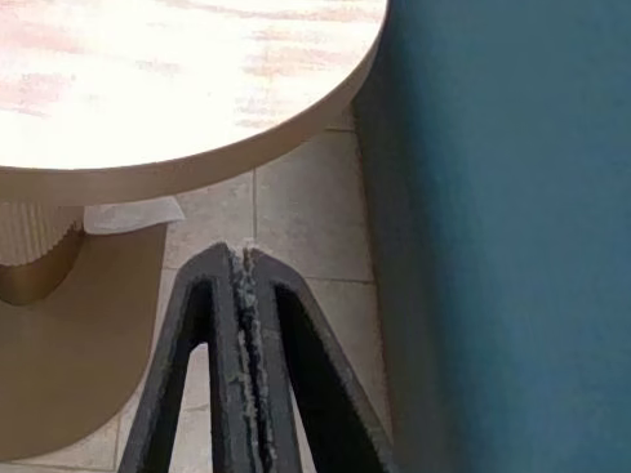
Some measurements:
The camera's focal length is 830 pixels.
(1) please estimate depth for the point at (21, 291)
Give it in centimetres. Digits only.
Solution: 106.7
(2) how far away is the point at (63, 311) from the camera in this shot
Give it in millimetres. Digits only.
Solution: 1090
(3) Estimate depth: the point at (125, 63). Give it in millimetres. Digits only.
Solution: 351
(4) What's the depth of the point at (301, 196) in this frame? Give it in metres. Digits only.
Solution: 1.352
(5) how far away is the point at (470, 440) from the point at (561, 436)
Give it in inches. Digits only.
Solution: 2.5
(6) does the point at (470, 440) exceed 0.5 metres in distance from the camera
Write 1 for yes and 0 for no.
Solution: 1
